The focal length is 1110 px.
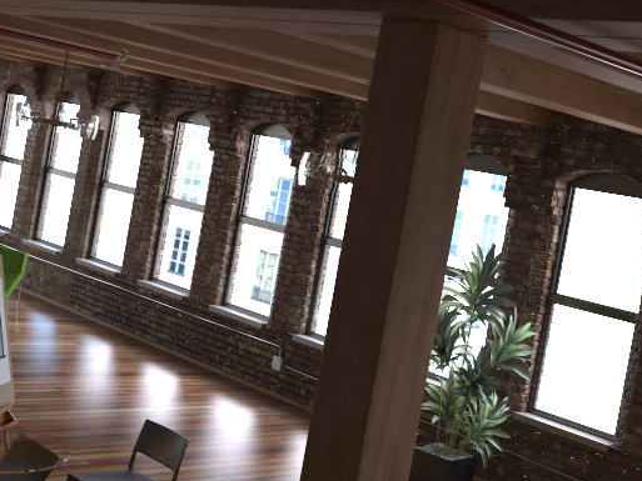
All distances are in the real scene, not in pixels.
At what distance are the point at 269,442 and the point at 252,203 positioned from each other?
11.5 feet

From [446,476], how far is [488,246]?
85.7 inches

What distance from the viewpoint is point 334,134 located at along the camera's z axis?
11275mm

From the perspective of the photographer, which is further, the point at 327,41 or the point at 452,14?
the point at 327,41

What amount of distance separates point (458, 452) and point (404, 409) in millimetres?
5127

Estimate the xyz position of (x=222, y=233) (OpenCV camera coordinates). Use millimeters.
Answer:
(-1106, -88, 12639)

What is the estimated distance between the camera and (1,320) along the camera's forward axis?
7.19 meters

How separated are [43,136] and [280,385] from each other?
20.3 feet

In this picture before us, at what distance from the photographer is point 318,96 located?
11.4 m

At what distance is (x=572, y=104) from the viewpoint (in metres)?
6.97

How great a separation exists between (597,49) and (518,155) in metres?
5.83

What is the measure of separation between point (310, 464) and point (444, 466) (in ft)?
16.3

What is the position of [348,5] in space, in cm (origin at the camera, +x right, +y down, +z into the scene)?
(10, -87, 409)

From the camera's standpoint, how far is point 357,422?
4057 mm

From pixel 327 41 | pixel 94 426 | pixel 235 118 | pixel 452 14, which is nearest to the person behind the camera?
pixel 452 14

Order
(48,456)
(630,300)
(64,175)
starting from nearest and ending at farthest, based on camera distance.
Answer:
(48,456), (630,300), (64,175)

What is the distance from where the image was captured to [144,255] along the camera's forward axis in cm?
1375

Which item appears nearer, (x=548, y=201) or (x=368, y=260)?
(x=368, y=260)

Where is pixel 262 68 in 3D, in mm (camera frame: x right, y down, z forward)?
(-472, -1397, 8982)

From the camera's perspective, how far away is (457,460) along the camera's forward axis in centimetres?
902

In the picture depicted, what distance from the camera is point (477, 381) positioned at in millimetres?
8963

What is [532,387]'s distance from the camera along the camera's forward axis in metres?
9.48

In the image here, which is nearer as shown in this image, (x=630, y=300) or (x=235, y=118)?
(x=630, y=300)
